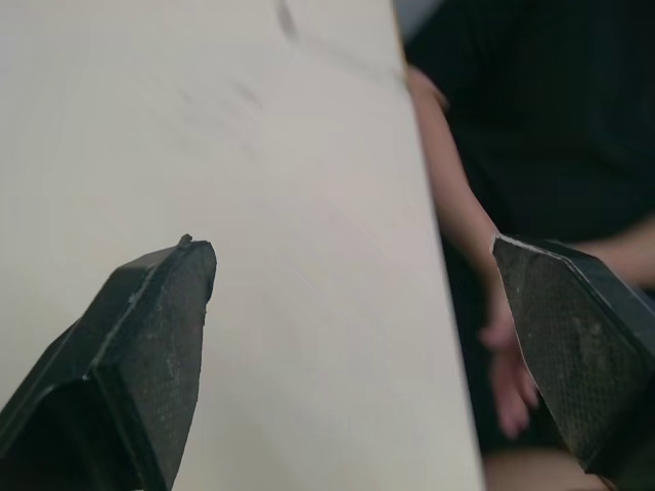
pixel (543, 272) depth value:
3.1 inches
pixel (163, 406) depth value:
2.6 inches
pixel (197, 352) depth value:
3.4 inches
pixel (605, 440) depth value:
2.5 inches
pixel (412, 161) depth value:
11.9 inches
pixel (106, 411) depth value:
2.2 inches
